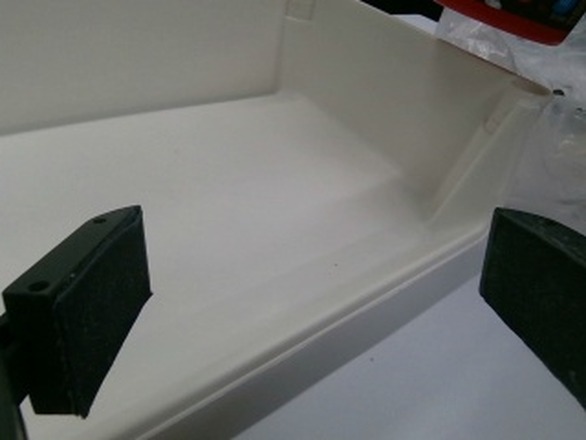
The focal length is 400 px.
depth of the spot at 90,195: 20 cm
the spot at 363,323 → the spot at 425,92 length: 15 cm
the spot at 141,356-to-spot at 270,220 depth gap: 7 cm
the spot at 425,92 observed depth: 24 cm
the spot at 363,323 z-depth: 16 cm
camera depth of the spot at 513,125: 18 cm
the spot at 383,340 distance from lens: 17 cm
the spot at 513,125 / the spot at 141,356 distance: 18 cm
